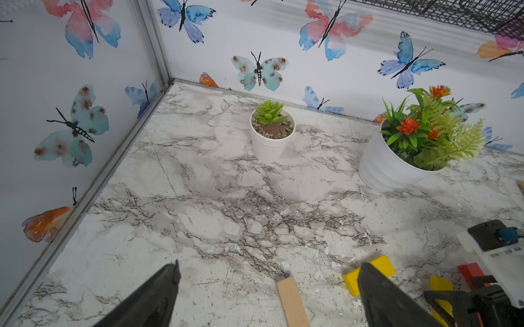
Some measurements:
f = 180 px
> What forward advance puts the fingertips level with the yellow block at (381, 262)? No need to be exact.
Roughly 6 in ahead of the tips.
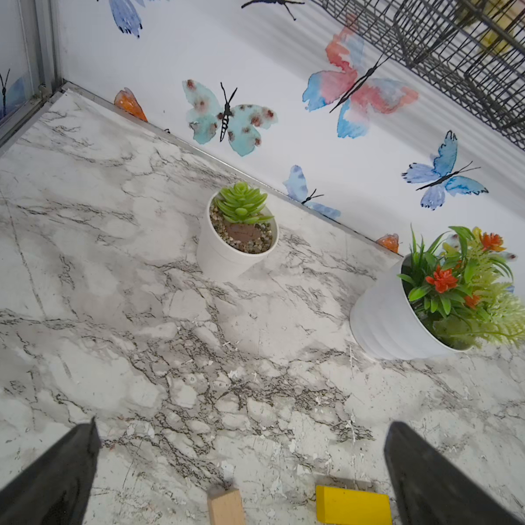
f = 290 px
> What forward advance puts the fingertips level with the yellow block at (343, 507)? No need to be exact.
Roughly 4 in ahead of the tips.
